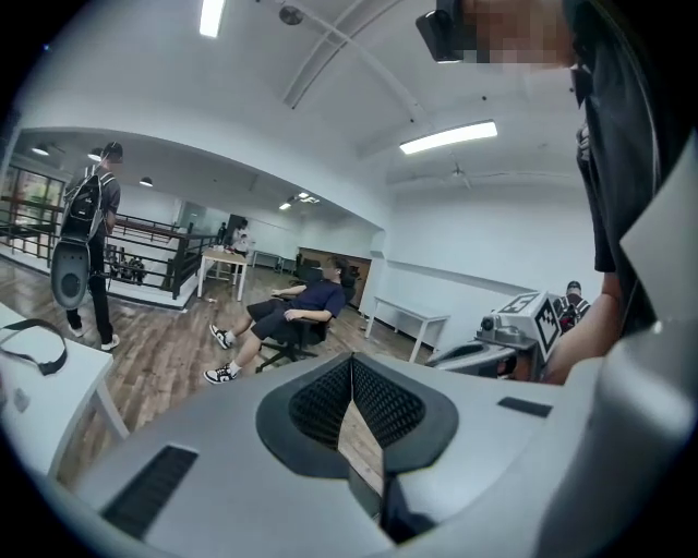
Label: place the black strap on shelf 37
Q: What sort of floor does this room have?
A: The floor has a brown wood-plank look.
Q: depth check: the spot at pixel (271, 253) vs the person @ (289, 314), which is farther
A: the spot at pixel (271, 253)
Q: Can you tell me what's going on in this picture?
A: A fisheye view past a grey gripper shows a bright room with white tables, where one person leans back in a chair and others stand around.
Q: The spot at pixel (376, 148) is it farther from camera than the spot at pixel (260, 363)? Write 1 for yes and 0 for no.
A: 1
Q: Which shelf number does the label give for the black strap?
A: The label says shelf 37.
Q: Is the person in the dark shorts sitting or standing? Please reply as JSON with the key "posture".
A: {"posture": "sitting"}
